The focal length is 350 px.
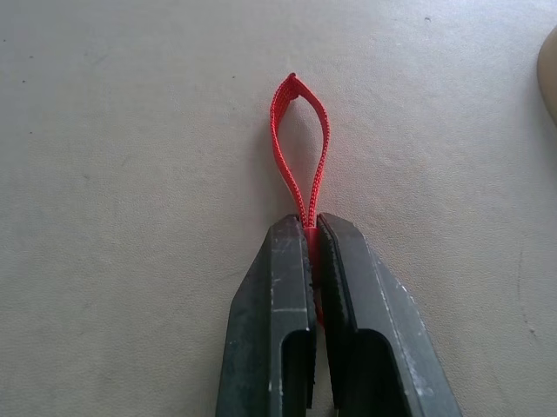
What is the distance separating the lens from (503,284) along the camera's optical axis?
10.1cm

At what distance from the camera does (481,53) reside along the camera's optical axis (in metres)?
0.145

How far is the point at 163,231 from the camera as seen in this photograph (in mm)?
103

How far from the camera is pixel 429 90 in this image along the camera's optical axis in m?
0.138

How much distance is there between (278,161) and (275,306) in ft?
0.181

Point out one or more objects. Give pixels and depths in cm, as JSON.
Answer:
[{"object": "red keychain", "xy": [300, 140], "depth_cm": 12.0}]

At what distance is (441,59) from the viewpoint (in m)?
0.142

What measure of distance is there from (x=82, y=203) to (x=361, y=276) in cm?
8.9

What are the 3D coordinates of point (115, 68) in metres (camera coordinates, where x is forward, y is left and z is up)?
(0.134, 0.064, 0.056)

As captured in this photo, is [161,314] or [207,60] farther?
[207,60]

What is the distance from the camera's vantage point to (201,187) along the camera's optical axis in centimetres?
11.0

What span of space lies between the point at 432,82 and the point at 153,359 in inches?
5.46

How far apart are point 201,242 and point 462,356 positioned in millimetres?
78

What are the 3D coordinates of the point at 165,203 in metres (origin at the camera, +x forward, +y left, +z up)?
(0.107, 0.035, 0.002)

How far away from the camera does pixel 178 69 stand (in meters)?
0.135

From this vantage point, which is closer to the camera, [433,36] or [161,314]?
[161,314]

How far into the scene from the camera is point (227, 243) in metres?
0.102
